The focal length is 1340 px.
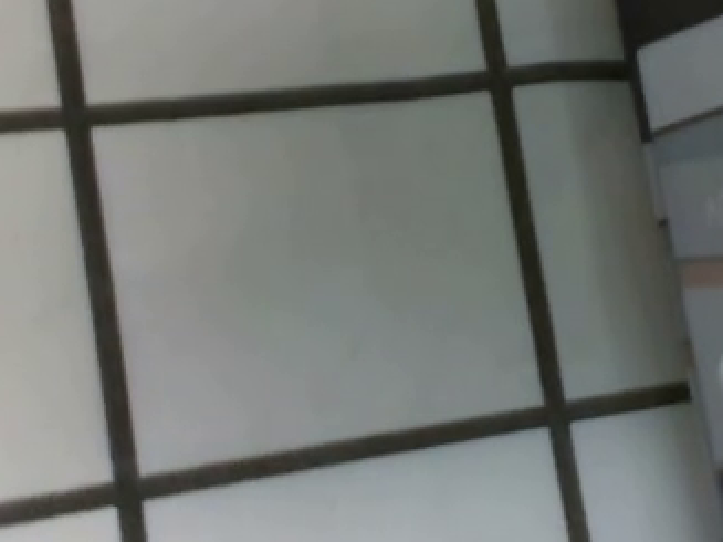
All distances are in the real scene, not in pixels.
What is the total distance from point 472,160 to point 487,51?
0.058 ft

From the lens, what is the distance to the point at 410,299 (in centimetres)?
18.7

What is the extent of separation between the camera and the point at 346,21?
0.628ft

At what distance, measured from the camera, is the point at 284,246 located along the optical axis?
18.3cm

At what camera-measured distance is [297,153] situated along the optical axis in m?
0.186

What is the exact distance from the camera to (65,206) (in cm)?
17.7

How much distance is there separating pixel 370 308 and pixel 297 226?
0.049 ft

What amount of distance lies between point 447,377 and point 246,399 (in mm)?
29

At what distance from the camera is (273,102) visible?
0.188 metres

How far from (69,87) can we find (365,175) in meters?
0.041

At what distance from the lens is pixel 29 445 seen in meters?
0.170

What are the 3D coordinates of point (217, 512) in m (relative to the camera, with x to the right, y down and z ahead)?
(-0.018, 0.031, 0.175)

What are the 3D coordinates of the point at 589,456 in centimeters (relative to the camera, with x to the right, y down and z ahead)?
(3.3, 2.7, 19.2)

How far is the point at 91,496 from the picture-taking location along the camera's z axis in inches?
6.81

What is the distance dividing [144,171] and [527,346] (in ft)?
0.194

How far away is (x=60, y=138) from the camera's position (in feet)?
0.585

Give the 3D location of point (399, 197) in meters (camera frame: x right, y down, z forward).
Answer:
(0.005, -0.010, 0.189)

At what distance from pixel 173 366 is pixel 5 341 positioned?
0.021 metres
